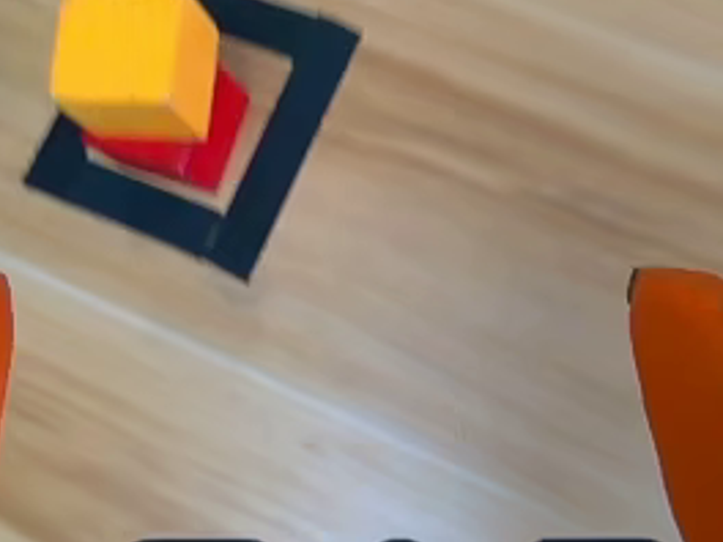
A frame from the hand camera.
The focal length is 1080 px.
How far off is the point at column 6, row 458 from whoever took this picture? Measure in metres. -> 0.397 m.
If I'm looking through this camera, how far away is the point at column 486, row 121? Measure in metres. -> 0.386 m.
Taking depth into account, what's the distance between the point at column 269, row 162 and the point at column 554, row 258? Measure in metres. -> 0.108 m.
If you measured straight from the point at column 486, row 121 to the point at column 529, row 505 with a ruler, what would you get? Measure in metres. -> 0.133 m.
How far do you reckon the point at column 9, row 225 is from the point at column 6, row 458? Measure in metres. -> 0.089 m.
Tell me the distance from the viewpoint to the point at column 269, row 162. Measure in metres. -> 0.396 m.
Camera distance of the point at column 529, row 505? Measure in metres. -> 0.365 m.
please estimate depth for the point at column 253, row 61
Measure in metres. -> 0.403 m.
